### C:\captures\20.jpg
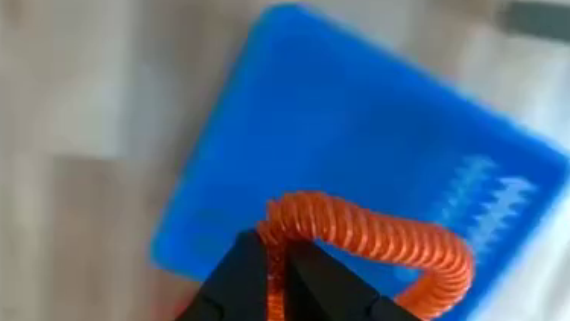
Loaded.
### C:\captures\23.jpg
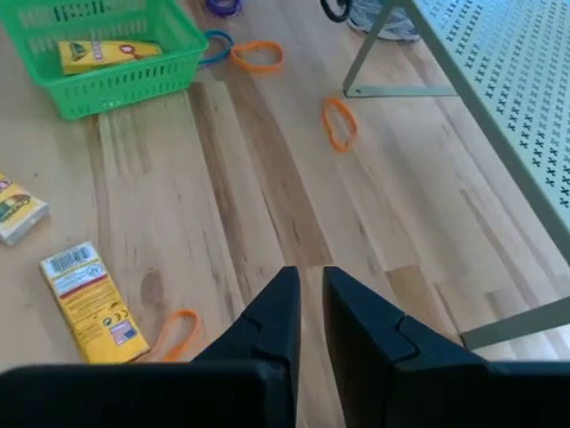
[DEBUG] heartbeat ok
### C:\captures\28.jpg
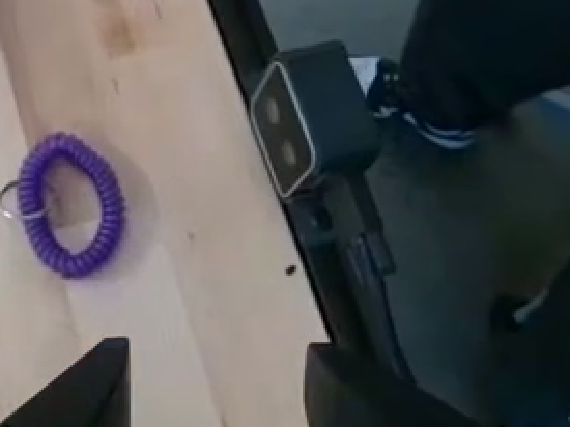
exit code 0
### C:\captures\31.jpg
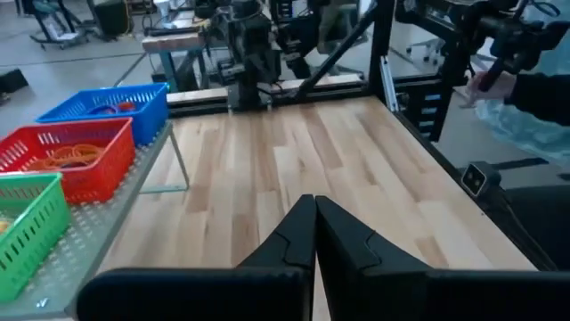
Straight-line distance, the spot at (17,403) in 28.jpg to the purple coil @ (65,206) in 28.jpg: eighty-two millimetres.
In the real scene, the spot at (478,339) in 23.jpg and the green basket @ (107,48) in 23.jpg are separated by four hundred thirty-nine millimetres, point to point.
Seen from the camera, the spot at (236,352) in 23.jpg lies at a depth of sixty millimetres.
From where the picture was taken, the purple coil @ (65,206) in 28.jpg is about two hundred sixty-nine millimetres away.
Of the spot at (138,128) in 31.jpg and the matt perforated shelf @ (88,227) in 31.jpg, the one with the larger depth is the spot at (138,128) in 31.jpg.
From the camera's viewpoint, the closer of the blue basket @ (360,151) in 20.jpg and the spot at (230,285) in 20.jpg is the spot at (230,285) in 20.jpg.
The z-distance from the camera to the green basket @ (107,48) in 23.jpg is three hundred eighty-two millimetres.
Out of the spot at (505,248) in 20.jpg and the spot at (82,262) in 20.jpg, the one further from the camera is the spot at (505,248) in 20.jpg.
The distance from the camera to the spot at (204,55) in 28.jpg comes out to three hundred one millimetres.
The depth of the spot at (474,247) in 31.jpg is three hundred ninety-five millimetres.
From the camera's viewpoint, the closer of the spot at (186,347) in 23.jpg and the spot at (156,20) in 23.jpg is the spot at (186,347) in 23.jpg.
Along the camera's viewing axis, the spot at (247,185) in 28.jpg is two hundred eighty-six millimetres out.
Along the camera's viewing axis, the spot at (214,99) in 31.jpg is seven hundred seventy-two millimetres out.
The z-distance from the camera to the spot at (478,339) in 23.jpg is three hundred nineteen millimetres.
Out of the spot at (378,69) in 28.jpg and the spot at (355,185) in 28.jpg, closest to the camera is the spot at (355,185) in 28.jpg.
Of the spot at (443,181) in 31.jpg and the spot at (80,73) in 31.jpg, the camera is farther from the spot at (80,73) in 31.jpg.
